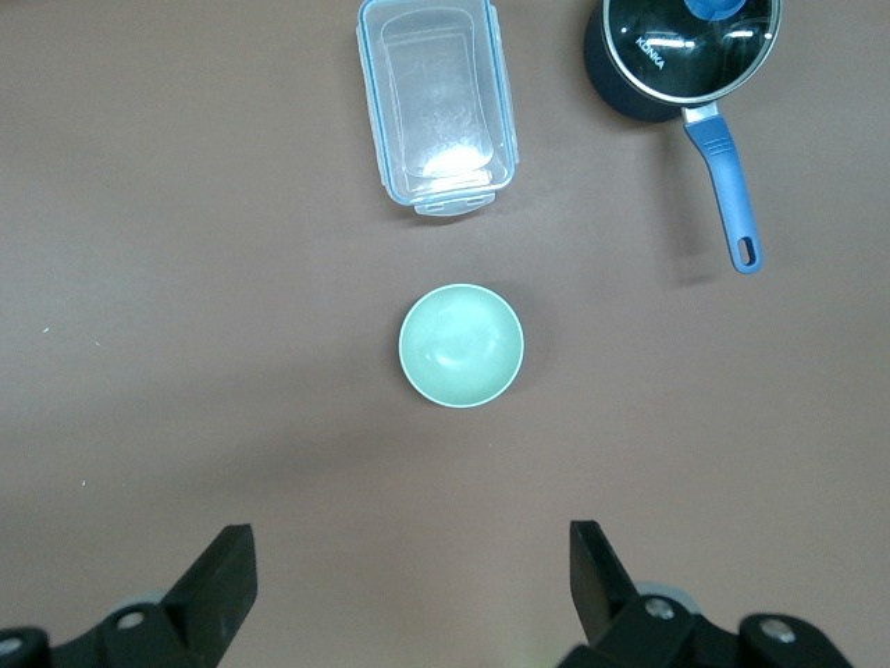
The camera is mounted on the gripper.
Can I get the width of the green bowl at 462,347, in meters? 0.138 m
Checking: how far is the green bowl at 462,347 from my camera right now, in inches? 24.5 in
